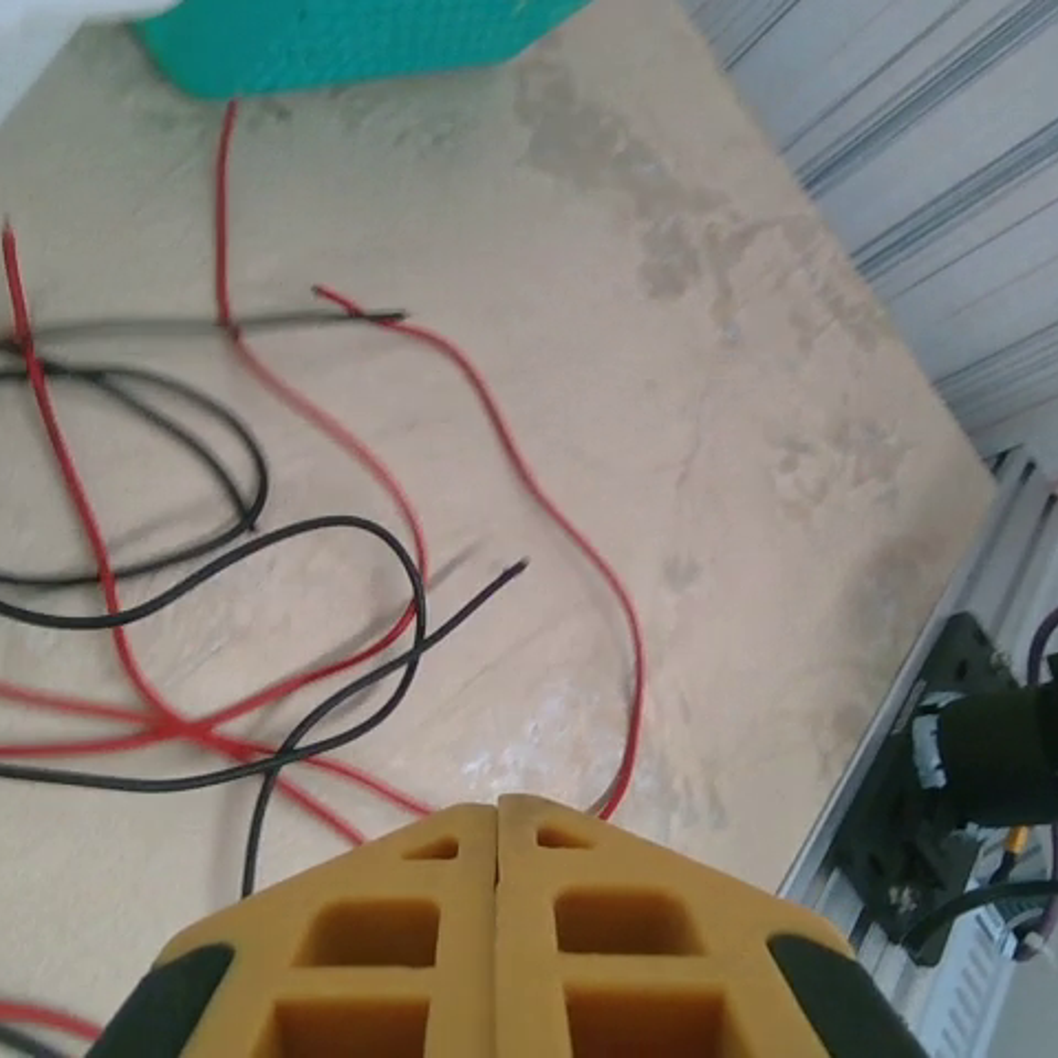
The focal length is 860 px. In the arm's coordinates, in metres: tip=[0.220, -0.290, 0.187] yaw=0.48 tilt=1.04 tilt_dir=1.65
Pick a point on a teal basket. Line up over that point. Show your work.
Teal basket: pixel (221, 49)
Spot straight below the gripper: (129, 899)
Error right in the image ≈ -0.029 m (measured in the arm's xy plane; from this camera angle, the point appears right of the landing spot)
Error up in the image ≈ 0.261 m
Image right, in the arm's axes = (cos(yaw), sin(yaw)) = (cos(0.48), sin(0.48)) = (0.887, 0.462)
Image up, in the arm's axes = (-sin(yaw), cos(yaw)) = (-0.462, 0.887)
Move = error right × image right + error up × image up = -0.029 × (0.887, 0.462) + 0.261 × (-0.462, 0.887) = (-0.146, 0.218) m
Goal = tip + move = (0.220, -0.290) + (-0.146, 0.218) = (0.074, -0.072) m
Distance to move = √((-0.146)² + 0.218²) = 0.262 m
Lined up before moving (within 0.02 m)? 0.262 ≥ 0.02, so no
